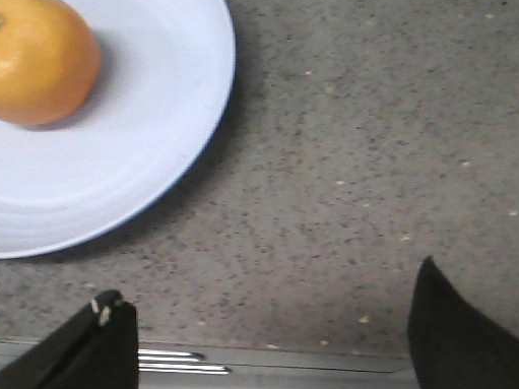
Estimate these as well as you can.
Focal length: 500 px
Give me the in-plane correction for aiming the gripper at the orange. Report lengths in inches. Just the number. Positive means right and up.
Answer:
-4.7, 1.7
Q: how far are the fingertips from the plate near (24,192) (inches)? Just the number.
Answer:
8.4
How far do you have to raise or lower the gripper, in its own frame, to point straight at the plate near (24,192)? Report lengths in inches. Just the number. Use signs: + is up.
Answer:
-1.2
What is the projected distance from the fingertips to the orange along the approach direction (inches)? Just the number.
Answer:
6.1
